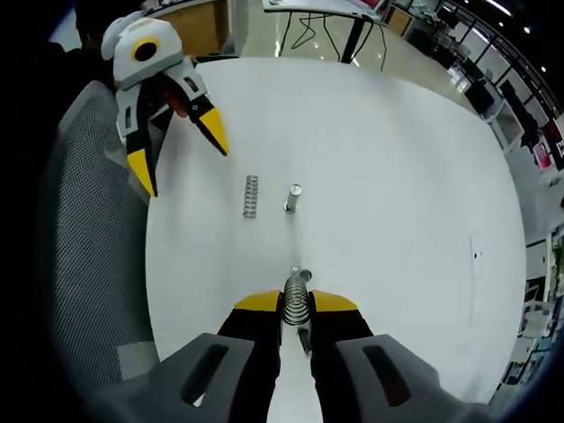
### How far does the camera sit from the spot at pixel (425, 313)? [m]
0.200 meters

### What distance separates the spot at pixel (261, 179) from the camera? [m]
0.247 meters

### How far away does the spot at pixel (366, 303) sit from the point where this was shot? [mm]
206 millimeters

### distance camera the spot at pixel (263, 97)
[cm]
29.4 centimeters

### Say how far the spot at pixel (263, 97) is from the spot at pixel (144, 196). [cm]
26.0 centimeters

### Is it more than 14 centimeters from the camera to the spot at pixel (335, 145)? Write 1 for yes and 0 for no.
1

